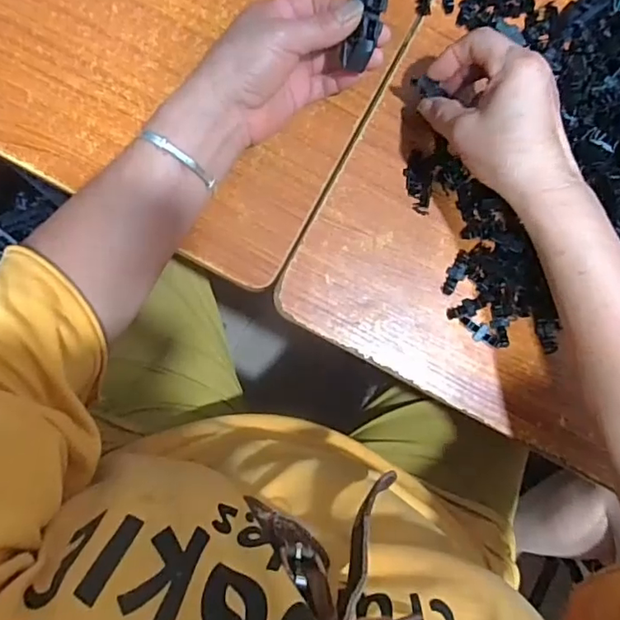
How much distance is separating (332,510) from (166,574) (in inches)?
5.05

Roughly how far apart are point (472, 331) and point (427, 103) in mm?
173

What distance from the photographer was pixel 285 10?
352 mm

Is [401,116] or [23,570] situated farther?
[401,116]

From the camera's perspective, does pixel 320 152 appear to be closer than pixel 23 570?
No

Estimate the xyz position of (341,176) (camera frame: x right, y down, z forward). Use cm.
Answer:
(2.5, -10.5, 40.0)

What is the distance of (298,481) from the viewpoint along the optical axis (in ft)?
1.158

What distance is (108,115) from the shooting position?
1.279ft

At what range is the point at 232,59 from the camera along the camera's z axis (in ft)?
1.041

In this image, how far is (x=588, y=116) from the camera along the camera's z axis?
0.399m

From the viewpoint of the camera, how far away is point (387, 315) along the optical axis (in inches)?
15.74

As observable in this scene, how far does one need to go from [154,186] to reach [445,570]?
0.268 m

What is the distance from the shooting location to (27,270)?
0.291m

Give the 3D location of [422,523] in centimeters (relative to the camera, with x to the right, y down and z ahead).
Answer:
(7.6, 14.4, 36.7)

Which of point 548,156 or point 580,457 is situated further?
point 580,457

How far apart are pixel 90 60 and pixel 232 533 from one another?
35.2 centimetres

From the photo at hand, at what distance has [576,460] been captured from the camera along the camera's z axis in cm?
40.4

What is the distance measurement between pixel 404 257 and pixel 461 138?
0.103 meters

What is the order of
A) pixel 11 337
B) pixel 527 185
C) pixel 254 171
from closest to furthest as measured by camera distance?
pixel 11 337
pixel 527 185
pixel 254 171

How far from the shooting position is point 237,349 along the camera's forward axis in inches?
38.04

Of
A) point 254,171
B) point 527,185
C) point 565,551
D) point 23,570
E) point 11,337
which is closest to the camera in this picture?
point 23,570

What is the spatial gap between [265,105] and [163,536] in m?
0.261

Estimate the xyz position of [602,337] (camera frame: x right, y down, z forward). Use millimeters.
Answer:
(168, 15, 304)
